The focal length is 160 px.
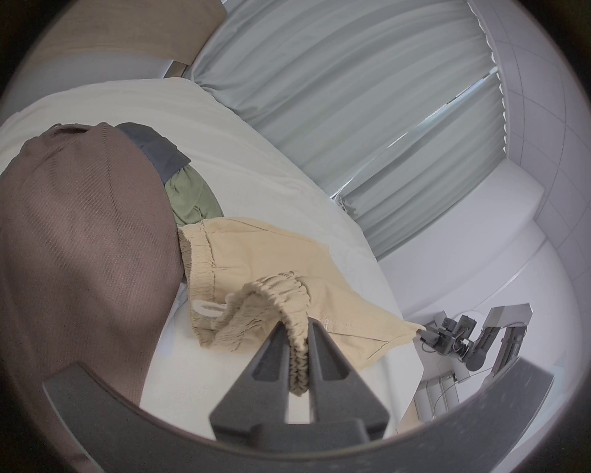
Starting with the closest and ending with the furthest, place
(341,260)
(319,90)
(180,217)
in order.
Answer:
(180,217) < (341,260) < (319,90)

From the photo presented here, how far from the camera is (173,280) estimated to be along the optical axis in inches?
5.77

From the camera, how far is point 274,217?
425mm

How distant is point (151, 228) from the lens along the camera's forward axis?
14.2cm

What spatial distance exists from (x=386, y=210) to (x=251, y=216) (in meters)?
1.66

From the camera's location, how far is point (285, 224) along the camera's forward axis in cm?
45.2

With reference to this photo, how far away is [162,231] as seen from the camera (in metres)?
0.15

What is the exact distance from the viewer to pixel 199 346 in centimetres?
14.0

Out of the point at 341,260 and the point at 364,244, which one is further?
the point at 364,244

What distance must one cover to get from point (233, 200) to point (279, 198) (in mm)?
213

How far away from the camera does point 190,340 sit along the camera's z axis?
138 millimetres

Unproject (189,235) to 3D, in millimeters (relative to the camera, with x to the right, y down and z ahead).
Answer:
(-128, -2, 170)

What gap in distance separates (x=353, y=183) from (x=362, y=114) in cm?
57.9

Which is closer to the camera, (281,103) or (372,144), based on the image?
(281,103)

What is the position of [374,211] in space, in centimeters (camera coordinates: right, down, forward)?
(83.4, -27.0, 158.1)

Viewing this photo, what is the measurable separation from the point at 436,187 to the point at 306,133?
155.3 cm

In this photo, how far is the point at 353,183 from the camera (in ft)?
4.37

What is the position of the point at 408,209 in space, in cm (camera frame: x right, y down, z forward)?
(128.8, -30.6, 156.7)

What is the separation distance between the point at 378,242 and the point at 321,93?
5.641 feet

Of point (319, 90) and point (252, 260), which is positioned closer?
point (252, 260)

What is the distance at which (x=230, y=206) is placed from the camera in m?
0.32

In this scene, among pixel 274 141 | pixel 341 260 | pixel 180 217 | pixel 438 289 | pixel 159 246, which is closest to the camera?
pixel 159 246

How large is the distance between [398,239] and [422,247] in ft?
1.15
